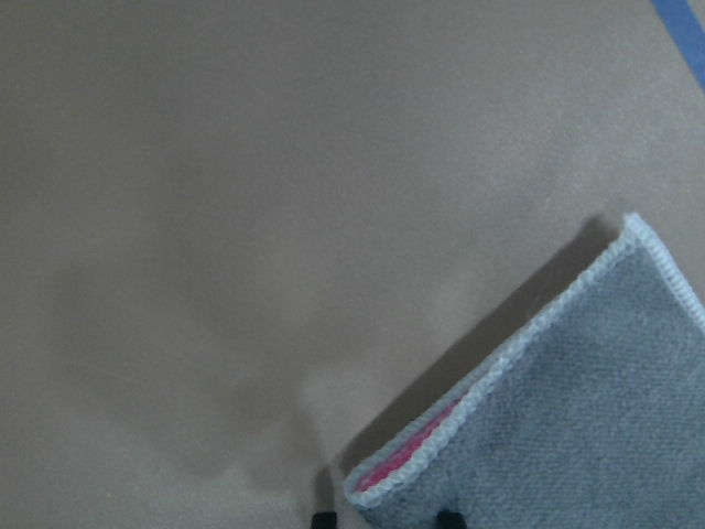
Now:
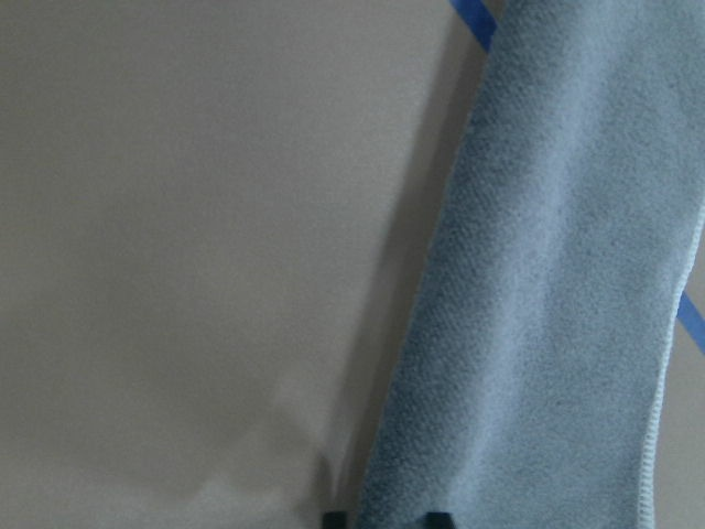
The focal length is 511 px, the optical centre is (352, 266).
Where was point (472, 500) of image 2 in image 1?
out of view
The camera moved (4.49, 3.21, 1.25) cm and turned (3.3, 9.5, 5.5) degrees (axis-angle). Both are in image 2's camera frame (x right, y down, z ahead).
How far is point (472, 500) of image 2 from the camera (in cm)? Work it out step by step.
Same point in image 1: out of view, so can't triangulate
Depth by eye ≈ 17.3 cm
